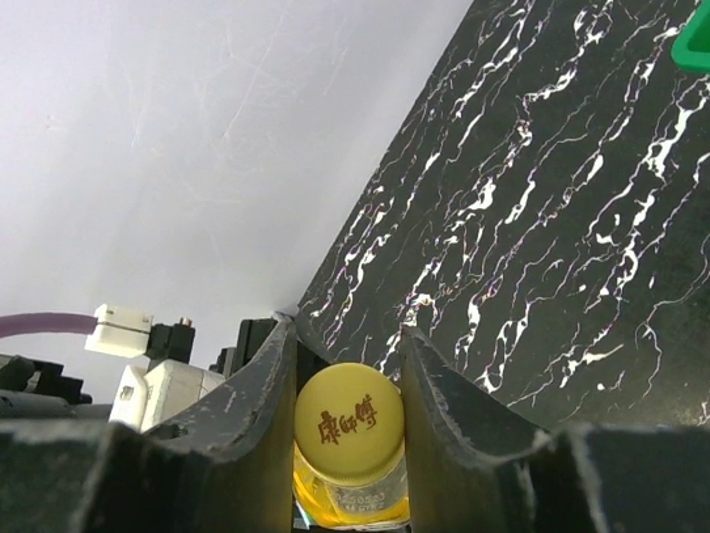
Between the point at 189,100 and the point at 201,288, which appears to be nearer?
the point at 189,100

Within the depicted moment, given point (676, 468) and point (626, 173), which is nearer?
point (676, 468)

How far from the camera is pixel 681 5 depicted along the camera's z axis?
0.476 metres

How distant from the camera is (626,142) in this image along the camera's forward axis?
0.474 metres

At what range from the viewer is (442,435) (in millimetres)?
72

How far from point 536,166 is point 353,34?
350 mm

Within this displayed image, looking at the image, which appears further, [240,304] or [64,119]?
[240,304]

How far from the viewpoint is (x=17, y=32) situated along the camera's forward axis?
58.2cm

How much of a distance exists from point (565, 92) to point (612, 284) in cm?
23.3

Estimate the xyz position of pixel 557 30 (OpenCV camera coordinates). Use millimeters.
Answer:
(235, -274, 591)

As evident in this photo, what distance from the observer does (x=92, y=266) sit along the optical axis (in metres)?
0.730

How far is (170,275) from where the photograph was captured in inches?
30.80

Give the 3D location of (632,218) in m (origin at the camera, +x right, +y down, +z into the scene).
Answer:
(0.244, -0.043, 0.446)

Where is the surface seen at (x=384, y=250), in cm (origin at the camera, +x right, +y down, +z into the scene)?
(4.1, -2.1, 70.8)

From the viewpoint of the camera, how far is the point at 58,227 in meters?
0.690

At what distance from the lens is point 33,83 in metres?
0.609

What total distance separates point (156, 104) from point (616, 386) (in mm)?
622

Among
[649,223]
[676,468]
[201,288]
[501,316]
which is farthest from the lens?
[201,288]

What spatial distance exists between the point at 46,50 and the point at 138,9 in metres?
0.116

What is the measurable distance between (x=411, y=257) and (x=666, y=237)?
30.4cm

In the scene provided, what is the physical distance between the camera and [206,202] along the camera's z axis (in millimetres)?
754

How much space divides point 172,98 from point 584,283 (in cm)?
55.0

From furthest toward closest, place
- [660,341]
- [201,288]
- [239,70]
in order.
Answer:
[201,288], [239,70], [660,341]
